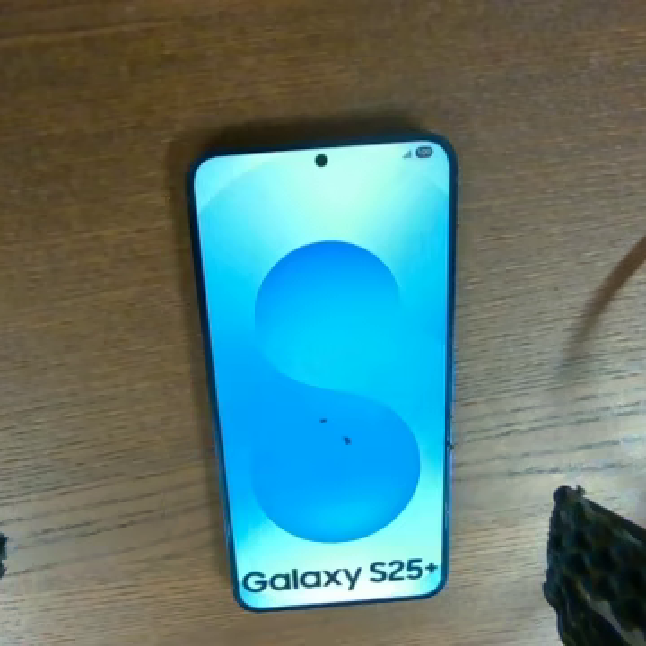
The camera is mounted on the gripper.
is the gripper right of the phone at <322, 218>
no
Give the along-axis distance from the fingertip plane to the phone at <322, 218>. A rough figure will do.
4 in
